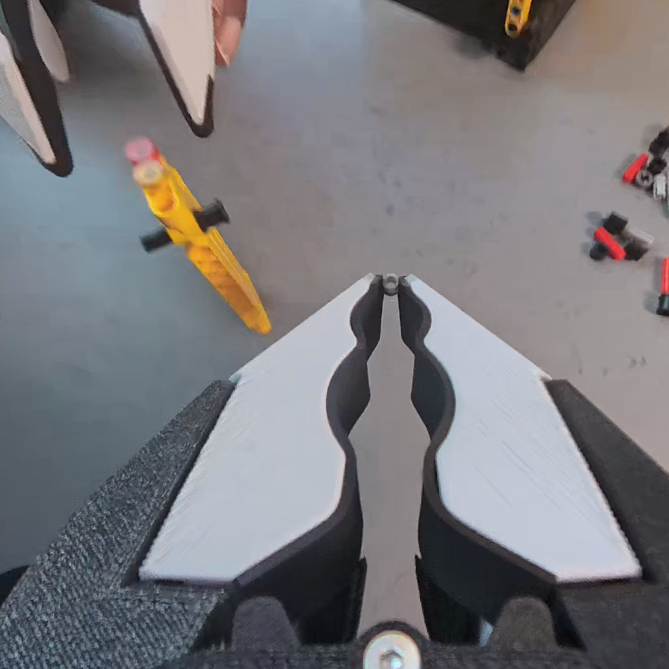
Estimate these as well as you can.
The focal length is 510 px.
Q: Is the camera closer to the spot at (x=543, y=459) than to the spot at (x=378, y=622)? Reply YES or NO.
A: YES
Q: Tell me whether the spot at (x=74, y=537) is closer to the camera than the spot at (x=317, y=614). Reply YES or NO.
A: YES
Q: Camera-to-spot at (x=520, y=496) range in cm?
A: approximately 7.1 cm
Q: Give me the range from the camera to the beam near (x=200, y=249). [cm]
A: approximately 15.5 cm
Q: I'd like the distance from the camera to the spot at (x=184, y=203). [cm]
A: approximately 14.4 cm
Q: From the camera, how far is the spot at (x=518, y=265) in cm?
A: approximately 21.1 cm
